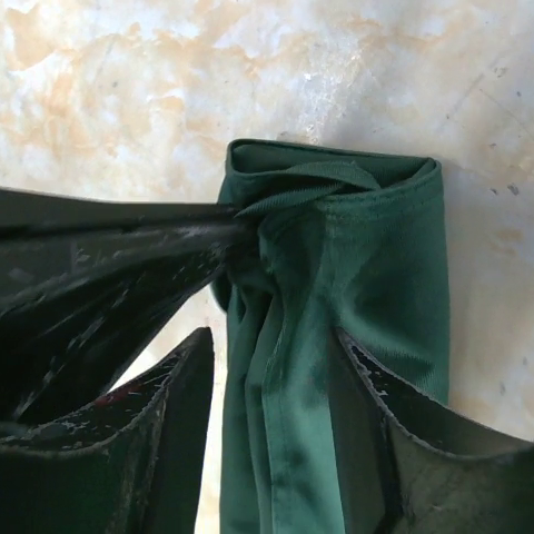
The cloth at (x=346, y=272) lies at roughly 5.5 inches from the camera.
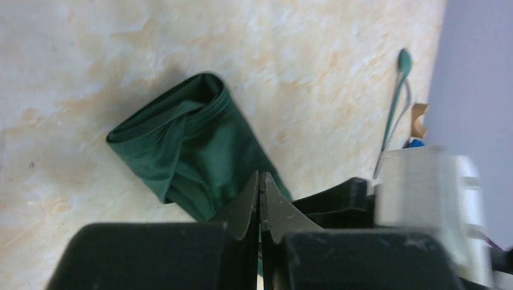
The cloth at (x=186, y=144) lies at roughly 7.3 inches from the camera.
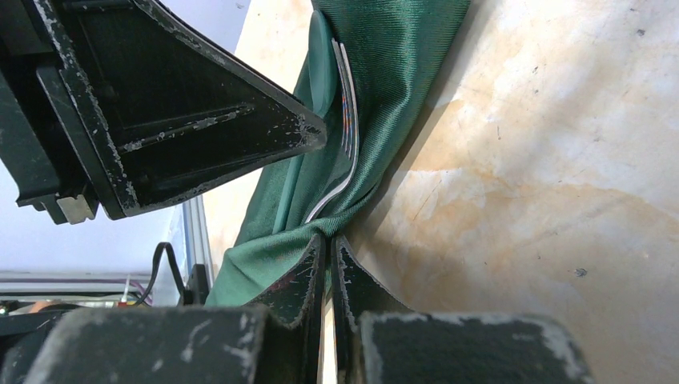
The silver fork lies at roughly 5.6 inches from the camera.
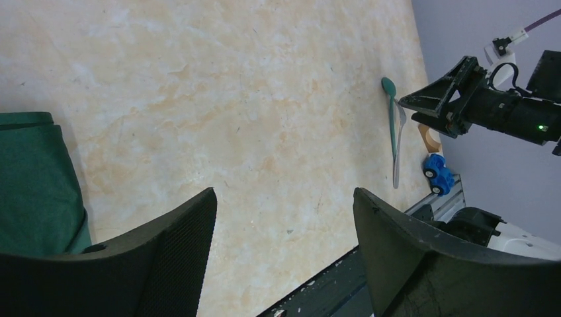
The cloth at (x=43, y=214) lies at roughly 8.6 inches from the camera.
